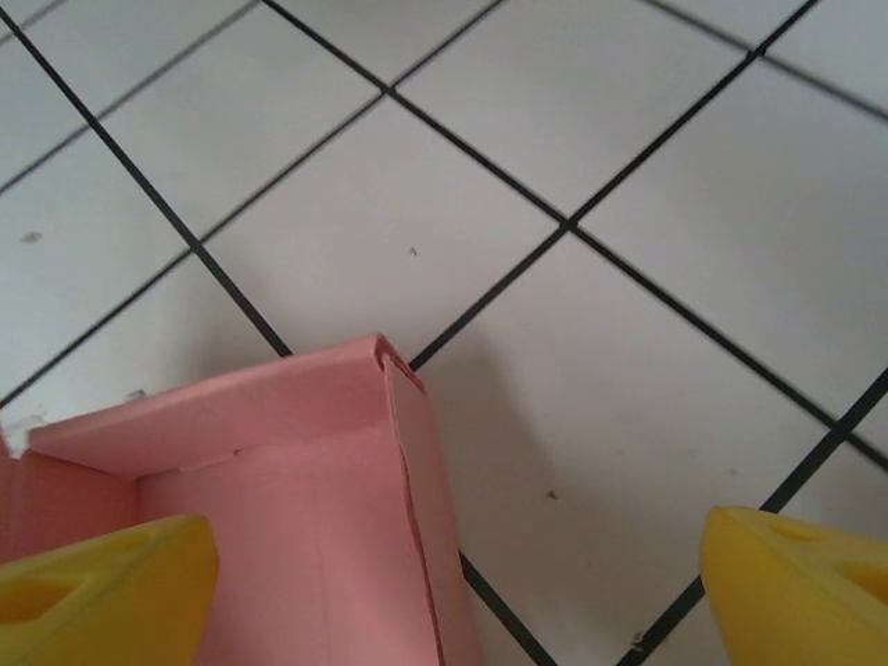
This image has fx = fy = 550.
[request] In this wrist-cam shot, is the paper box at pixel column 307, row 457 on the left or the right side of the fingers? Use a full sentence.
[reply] The paper box at pixel column 307, row 457 is positioned to the gripper's left.
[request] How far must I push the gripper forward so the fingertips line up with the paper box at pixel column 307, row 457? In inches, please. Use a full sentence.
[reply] The fingertips would draw level with the paper box at pixel column 307, row 457 after a forward move of 2.7 in.
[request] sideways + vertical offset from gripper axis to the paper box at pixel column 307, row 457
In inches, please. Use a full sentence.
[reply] The alignment correction needed for the paper box at pixel column 307, row 457 in gripper coordinates is 1.8 in to the left and 1.5 in down.
